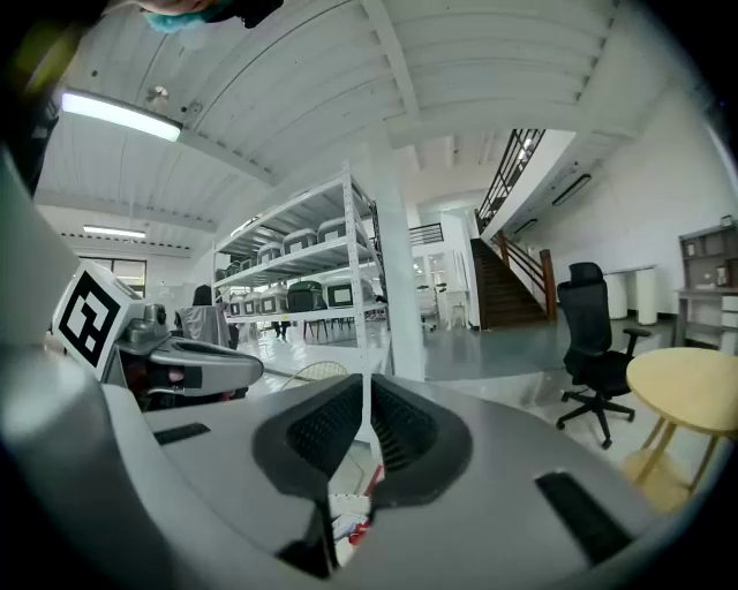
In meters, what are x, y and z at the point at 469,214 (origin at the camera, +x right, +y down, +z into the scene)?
(4.027, -3.139, 6.119)

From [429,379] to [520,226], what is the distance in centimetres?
510.0

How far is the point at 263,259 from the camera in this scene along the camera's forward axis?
141.8 centimetres

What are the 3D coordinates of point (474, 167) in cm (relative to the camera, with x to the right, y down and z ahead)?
(431.0, -516.5, 562.2)

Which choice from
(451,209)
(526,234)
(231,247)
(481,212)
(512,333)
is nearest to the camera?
(231,247)

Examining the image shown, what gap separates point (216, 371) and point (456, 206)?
25.874 ft

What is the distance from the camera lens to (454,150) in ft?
16.121

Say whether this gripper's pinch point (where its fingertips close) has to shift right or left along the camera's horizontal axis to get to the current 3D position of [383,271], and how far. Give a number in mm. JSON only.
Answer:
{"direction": "right", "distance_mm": 118}

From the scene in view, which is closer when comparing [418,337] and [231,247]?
[418,337]

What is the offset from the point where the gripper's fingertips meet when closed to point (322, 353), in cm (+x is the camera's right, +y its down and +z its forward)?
(-43.5, 50.9, 142.2)

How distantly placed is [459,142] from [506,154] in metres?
2.866

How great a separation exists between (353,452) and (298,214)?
1892 millimetres

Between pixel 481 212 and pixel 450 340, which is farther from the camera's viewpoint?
pixel 481 212

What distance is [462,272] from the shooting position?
3245mm

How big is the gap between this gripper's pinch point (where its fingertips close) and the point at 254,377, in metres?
0.124

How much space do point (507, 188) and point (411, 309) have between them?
482.2 centimetres

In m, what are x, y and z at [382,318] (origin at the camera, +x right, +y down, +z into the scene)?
(0.471, 1.010, 6.648)

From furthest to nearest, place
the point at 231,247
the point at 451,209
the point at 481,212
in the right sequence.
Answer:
the point at 451,209
the point at 481,212
the point at 231,247

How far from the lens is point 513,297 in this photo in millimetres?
3060

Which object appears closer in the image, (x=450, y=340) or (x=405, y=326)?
(x=405, y=326)

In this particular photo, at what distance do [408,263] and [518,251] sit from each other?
4351 mm

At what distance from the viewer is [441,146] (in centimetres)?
495.0

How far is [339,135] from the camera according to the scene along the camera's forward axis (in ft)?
4.925

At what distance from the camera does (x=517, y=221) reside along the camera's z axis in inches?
144.32

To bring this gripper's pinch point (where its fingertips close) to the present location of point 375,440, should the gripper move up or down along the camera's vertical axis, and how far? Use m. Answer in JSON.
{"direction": "down", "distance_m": 0.892}

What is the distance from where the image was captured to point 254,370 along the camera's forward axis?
149 millimetres

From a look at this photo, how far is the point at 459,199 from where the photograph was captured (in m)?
6.093
